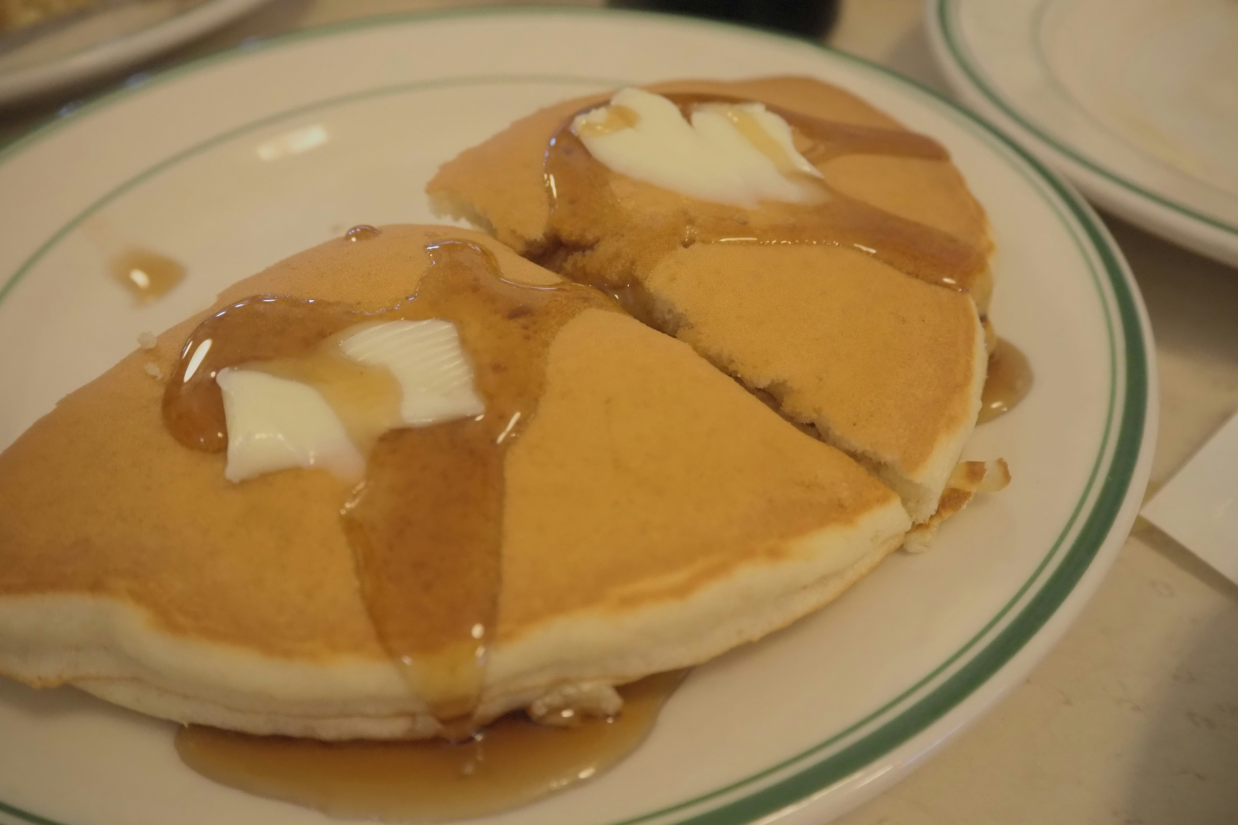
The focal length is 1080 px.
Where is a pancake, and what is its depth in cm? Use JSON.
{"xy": [779, 286], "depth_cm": 22.0}
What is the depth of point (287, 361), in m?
0.198
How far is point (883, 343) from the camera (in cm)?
21.3
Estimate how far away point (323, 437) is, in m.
0.188
